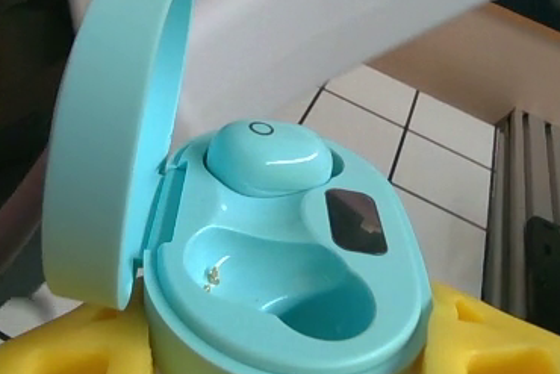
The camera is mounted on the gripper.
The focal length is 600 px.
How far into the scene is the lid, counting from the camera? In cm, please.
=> 6.5
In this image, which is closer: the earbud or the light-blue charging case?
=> light-blue charging case
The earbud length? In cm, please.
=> 2.0
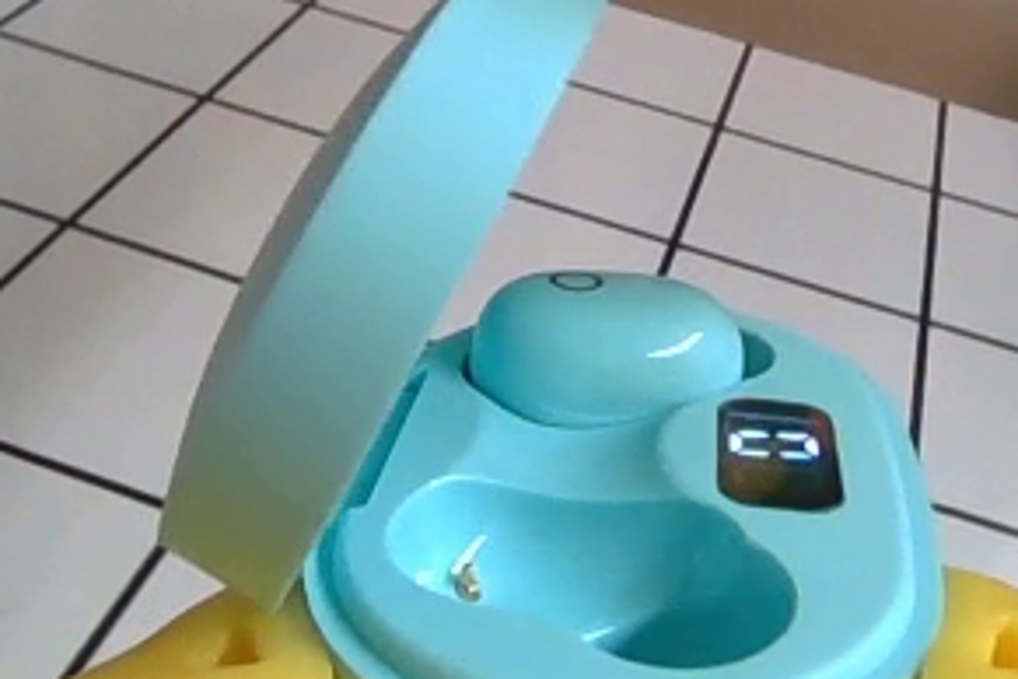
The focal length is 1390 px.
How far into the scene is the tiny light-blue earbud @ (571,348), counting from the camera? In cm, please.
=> 9.9
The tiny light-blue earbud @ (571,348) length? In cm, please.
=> 2.0
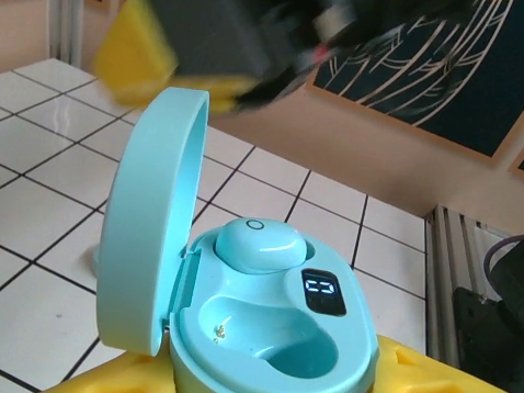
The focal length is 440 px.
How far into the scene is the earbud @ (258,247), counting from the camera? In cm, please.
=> 9.2
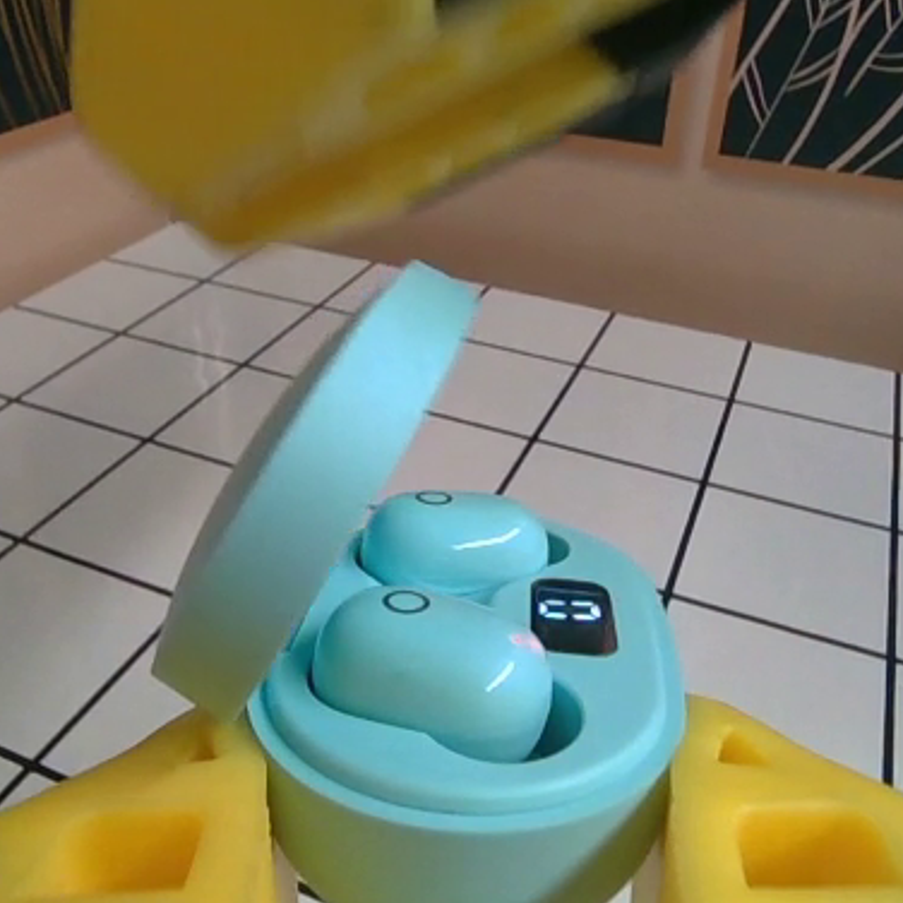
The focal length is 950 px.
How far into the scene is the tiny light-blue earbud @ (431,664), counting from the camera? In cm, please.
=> 7.5
